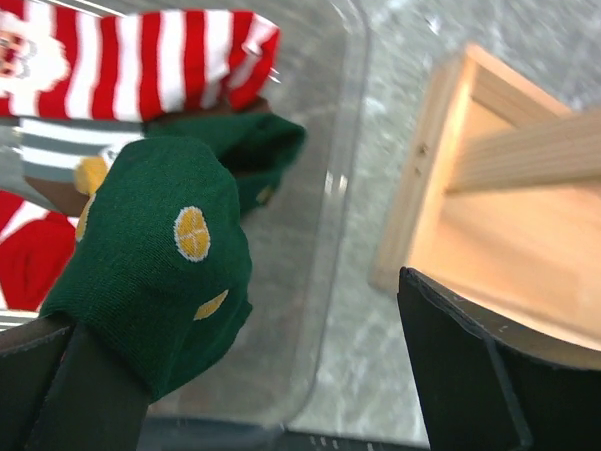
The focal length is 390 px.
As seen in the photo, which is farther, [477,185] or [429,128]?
[429,128]

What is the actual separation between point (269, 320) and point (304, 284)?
0.04 meters

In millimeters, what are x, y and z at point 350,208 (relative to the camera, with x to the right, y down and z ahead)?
(46, -16, 365)

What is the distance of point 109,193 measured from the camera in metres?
0.12

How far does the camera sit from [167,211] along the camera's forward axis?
0.395 ft

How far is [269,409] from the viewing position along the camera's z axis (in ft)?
1.10

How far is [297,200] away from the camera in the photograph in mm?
345

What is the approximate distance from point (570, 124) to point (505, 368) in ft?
0.80

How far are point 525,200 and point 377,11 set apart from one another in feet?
0.87

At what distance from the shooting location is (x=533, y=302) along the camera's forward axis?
1.469 ft

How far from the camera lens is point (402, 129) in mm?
387

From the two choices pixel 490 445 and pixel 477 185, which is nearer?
pixel 490 445

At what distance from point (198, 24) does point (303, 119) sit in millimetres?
126

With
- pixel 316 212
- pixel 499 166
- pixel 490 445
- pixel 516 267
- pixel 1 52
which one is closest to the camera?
pixel 490 445

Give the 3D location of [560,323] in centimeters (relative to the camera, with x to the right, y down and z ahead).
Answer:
(31.2, 11.8, 46.2)

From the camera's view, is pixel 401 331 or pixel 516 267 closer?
pixel 401 331

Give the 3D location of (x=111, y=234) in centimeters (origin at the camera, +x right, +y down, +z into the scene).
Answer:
(-5.5, 0.3, 11.4)

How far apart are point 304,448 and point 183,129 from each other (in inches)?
11.36

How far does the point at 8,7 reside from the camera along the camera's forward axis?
25.0 cm

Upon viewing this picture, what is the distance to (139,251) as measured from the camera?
0.368 ft

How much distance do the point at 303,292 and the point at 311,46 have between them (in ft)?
0.72

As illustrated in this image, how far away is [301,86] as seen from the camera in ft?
1.14

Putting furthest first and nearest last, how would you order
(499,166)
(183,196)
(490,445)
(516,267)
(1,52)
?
(516,267), (499,166), (1,52), (183,196), (490,445)
